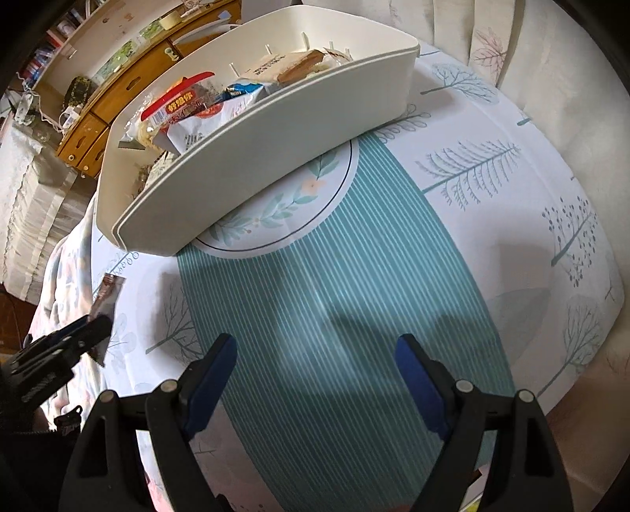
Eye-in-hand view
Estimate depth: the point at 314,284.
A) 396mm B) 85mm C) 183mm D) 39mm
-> C) 183mm
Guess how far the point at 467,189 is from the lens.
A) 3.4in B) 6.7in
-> B) 6.7in
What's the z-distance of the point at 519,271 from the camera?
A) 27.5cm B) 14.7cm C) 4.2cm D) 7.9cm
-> B) 14.7cm
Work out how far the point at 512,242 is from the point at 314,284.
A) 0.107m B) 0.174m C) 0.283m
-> B) 0.174m
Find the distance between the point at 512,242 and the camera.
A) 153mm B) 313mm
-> A) 153mm
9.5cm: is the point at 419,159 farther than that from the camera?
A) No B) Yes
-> B) Yes
